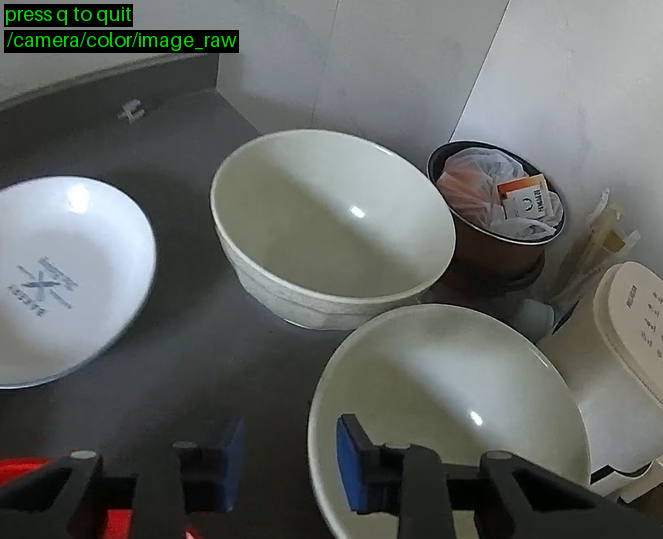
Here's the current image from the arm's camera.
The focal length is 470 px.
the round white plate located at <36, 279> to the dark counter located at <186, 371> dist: 13 centimetres.
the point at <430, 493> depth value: 8 centimetres.
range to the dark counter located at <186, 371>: 27 centimetres.
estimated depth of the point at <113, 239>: 30 centimetres.
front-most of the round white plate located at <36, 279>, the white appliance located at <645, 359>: The round white plate.
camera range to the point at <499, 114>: 81 centimetres.
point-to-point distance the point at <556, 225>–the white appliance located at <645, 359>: 31 centimetres.
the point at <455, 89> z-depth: 81 centimetres.
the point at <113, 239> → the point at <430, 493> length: 29 centimetres.
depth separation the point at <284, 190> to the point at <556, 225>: 31 centimetres.
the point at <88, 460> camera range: 8 centimetres.
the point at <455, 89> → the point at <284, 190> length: 62 centimetres.
